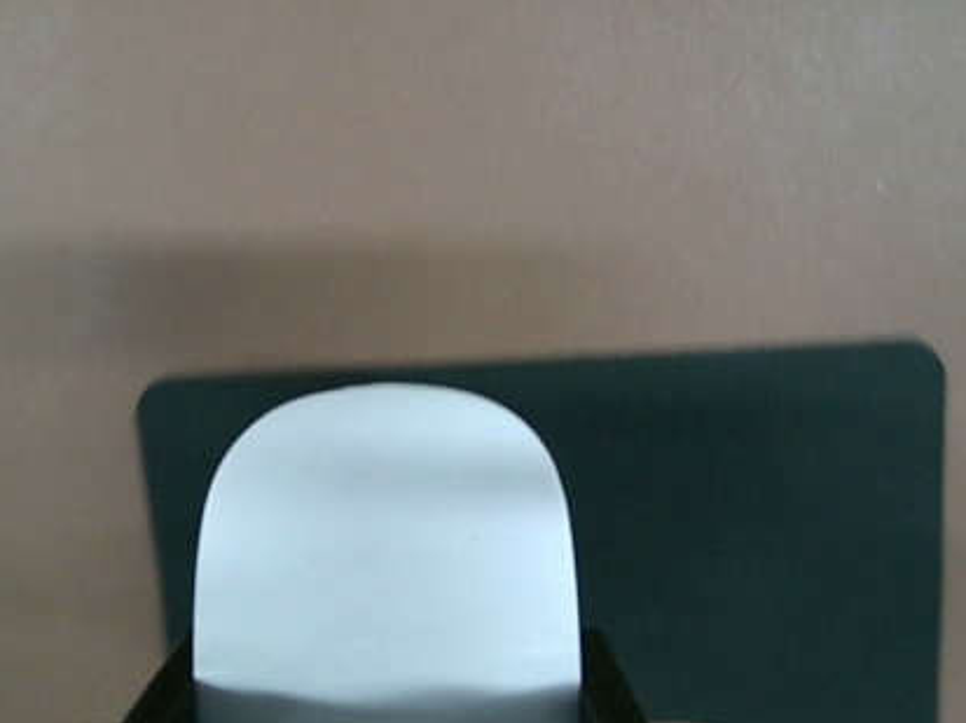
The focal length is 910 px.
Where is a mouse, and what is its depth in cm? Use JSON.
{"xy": [389, 644], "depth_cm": 13.5}
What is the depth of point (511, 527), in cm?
13.8
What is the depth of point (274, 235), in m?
0.230
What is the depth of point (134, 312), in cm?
23.7
